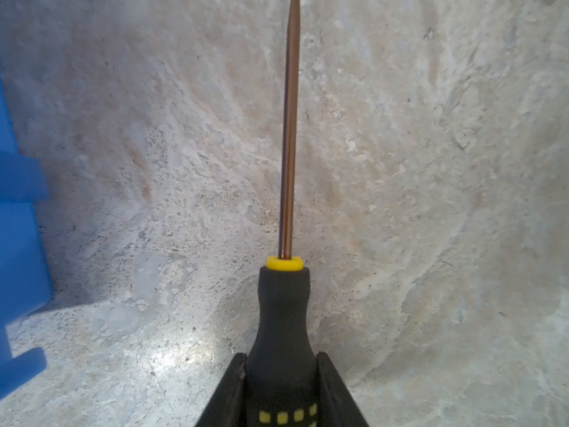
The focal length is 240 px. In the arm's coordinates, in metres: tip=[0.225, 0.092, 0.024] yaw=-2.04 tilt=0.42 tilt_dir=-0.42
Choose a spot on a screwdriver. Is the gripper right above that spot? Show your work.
Screwdriver: at (283, 386)
Going straight down, the gripper lands at: (276, 361)
Offset right in the image: about 0.003 m
Offset up in the image: about 0.004 m
Image right, in the arm's axes = (cos(yaw), sin(yaw)) = (cos(-2.04), sin(-2.04)) = (-0.452, -0.892)
Image up, in the arm's axes = (-sin(yaw), cos(yaw)) = (0.892, -0.452)
Move = offset right * image right + offset up * image up = 0.003 * (-0.452, -0.892) + 0.004 * (0.892, -0.452) = (0.002, -0.004) m
New position = tip + move = (0.225, 0.092) + (0.002, -0.004) = (0.227, 0.088) m
Distance to move = sqrt(0.002^2 + (-0.004)^2) = 0.004 m
Lined up (within 0.02 m)? 0.004 < 0.02, so yes
